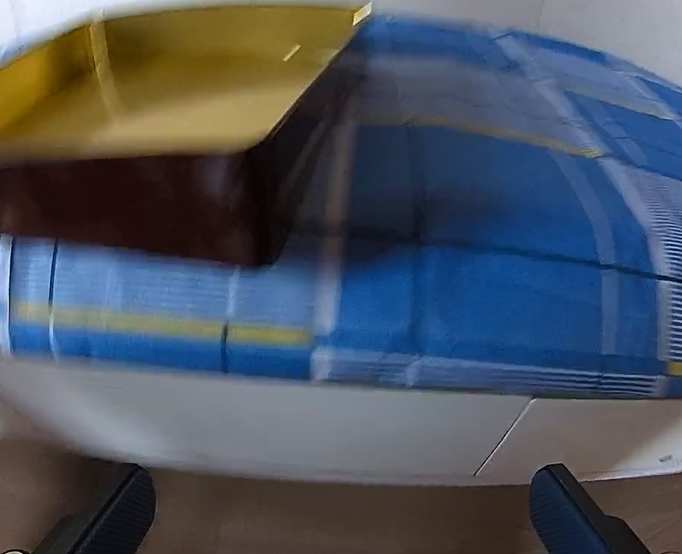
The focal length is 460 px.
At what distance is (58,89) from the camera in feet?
1.121

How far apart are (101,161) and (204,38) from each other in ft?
0.957

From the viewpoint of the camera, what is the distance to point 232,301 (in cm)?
19.3

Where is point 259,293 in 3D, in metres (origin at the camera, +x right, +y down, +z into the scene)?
(-0.035, 0.007, 0.193)

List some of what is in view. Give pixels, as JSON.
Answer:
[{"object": "white worktop", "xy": [277, 429]}, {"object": "box", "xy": [114, 141]}, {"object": "blue plaid cloth", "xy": [500, 229]}]

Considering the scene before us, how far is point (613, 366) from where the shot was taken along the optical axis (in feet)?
0.641

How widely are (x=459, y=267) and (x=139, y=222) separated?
136 mm

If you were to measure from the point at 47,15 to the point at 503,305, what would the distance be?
74.4 cm

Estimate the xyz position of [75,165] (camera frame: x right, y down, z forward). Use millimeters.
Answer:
(-99, -44, 147)

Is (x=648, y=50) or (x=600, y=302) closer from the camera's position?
(x=600, y=302)

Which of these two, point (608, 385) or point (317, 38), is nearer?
point (608, 385)

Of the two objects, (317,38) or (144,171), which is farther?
(317,38)

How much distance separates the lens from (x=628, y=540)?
0.223 feet

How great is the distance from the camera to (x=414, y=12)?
541 mm

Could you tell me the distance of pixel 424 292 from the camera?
7.71 inches

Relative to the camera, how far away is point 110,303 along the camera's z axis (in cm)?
19.3

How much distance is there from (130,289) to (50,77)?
0.284 metres

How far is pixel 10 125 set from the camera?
291mm
